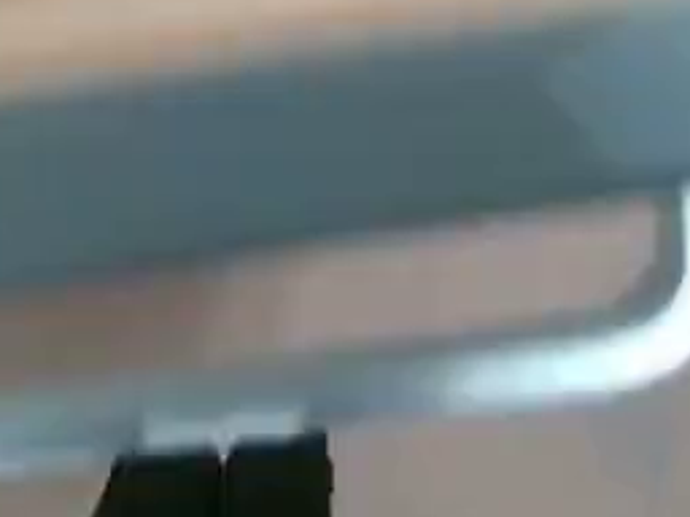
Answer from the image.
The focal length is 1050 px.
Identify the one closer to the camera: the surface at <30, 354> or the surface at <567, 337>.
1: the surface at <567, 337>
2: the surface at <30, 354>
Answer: 1
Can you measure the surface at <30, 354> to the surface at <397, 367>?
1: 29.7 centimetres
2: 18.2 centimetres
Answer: 1
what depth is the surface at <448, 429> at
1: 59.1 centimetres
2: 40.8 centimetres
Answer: 2
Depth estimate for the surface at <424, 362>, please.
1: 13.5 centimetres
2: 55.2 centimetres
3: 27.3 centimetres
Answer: 1
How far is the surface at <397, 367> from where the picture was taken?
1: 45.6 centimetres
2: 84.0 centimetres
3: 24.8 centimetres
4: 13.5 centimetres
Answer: 4
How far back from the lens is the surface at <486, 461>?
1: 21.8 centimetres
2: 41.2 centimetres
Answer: 2
